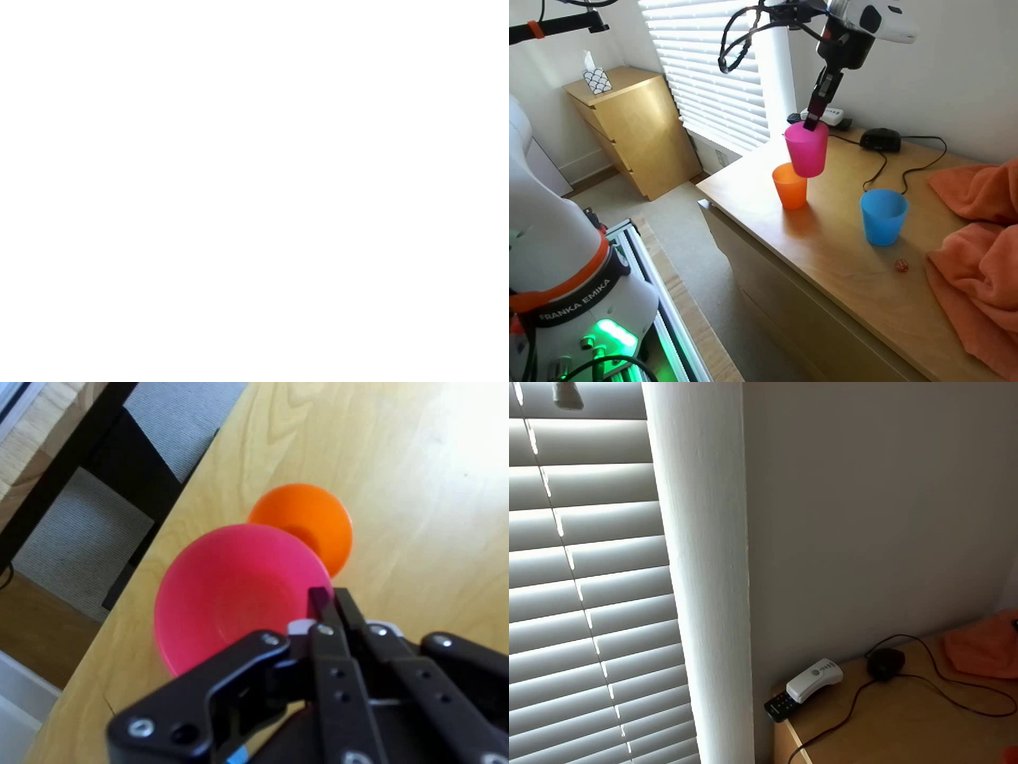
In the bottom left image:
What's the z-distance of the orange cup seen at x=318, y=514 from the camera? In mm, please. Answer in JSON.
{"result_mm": 318}
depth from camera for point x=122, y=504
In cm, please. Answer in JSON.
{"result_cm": 117.7}
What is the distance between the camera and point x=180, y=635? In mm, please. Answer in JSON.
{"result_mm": 175}
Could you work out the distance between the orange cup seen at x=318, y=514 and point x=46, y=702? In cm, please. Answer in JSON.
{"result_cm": 105.9}
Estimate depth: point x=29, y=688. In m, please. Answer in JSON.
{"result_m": 1.086}
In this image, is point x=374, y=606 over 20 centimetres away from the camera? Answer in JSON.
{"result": true}
